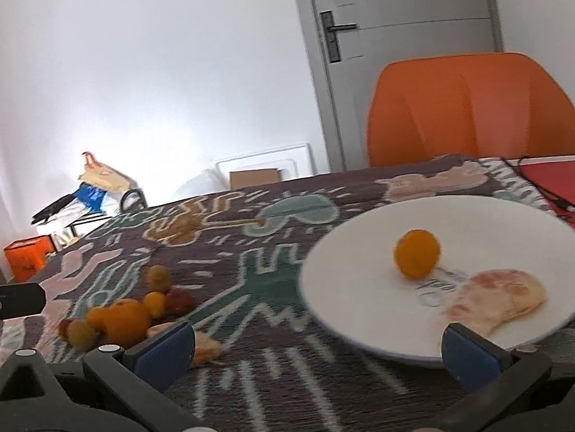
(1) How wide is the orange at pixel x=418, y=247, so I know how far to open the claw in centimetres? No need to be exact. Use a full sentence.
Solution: The breadth of the orange at pixel x=418, y=247 is about 4 cm.
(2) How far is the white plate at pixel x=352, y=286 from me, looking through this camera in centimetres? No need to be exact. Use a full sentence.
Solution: The camera sees the white plate at pixel x=352, y=286 at a depth of 29 cm.
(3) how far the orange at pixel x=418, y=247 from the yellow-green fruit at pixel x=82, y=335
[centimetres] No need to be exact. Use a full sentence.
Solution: The straight-line distance between the orange at pixel x=418, y=247 and the yellow-green fruit at pixel x=82, y=335 is 29 cm.
